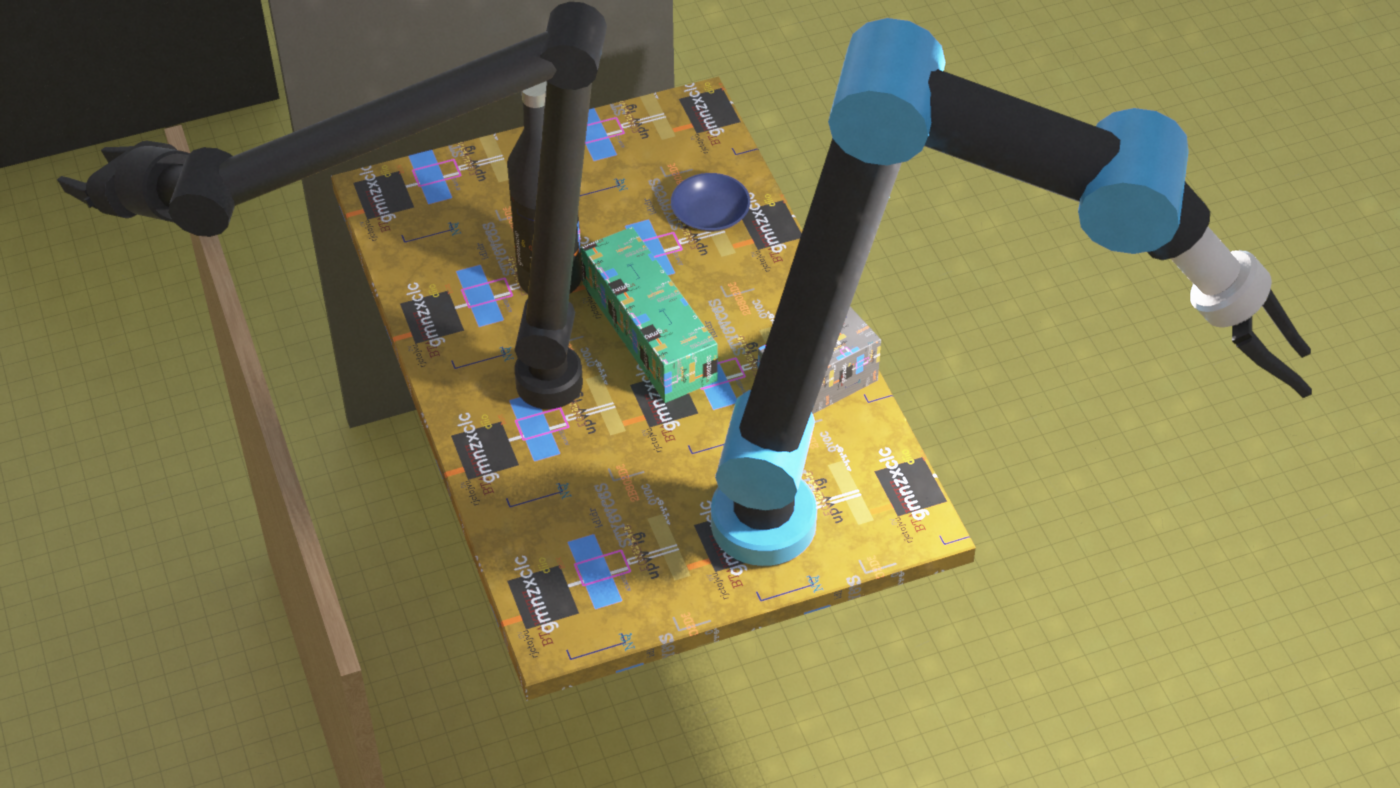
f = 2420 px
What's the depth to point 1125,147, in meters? 2.08
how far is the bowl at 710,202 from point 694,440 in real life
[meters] 0.36
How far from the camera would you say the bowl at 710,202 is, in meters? 2.91
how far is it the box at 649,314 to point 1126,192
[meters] 0.78
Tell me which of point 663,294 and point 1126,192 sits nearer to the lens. point 1126,192
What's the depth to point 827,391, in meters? 2.69
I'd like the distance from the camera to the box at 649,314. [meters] 2.71
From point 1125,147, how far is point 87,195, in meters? 1.05
